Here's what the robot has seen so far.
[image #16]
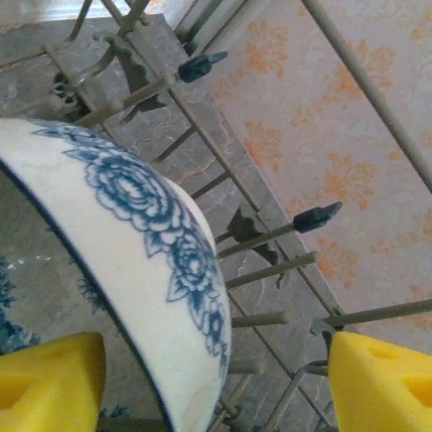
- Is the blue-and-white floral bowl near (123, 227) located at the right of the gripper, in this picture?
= no
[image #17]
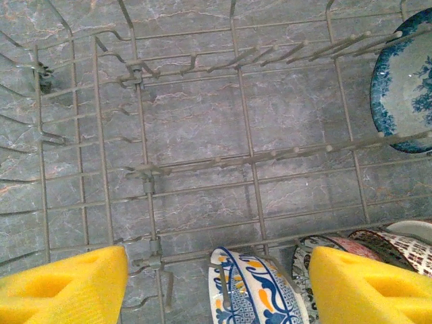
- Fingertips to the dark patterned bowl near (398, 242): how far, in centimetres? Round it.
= 17
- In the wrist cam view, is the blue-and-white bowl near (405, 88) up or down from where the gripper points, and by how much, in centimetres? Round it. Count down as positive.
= -2
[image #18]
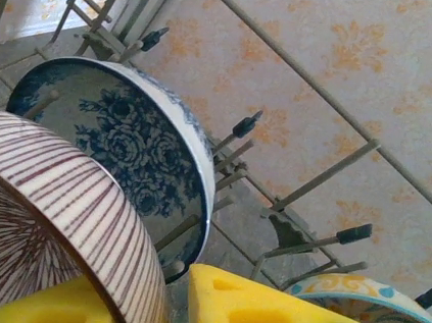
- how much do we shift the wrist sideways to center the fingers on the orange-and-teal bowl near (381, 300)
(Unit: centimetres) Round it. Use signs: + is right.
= 11
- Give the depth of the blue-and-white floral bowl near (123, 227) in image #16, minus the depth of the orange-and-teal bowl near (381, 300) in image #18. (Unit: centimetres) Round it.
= -11
